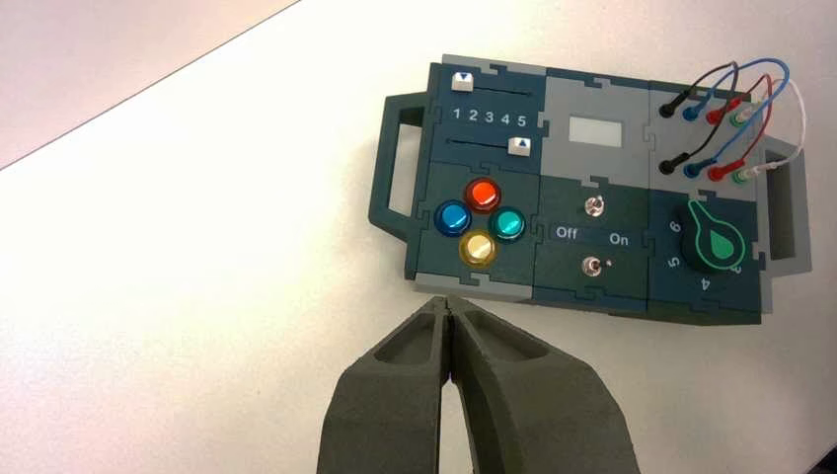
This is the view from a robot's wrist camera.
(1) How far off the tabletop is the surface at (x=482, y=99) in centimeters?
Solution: 8.6 centimeters
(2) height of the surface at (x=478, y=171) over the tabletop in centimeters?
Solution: 8.7 centimeters
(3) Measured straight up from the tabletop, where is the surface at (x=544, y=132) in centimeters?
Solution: 8.6 centimeters
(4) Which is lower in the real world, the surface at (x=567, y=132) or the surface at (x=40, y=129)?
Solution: The surface at (x=40, y=129)
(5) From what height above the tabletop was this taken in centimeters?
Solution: 44.6 centimeters
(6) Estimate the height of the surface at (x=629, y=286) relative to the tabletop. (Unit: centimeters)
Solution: 8.6 centimeters
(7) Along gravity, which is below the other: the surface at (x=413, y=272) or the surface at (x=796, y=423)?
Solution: The surface at (x=796, y=423)
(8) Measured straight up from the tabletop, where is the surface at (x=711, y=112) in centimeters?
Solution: 9.2 centimeters
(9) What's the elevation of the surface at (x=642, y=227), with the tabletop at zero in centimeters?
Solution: 8.6 centimeters
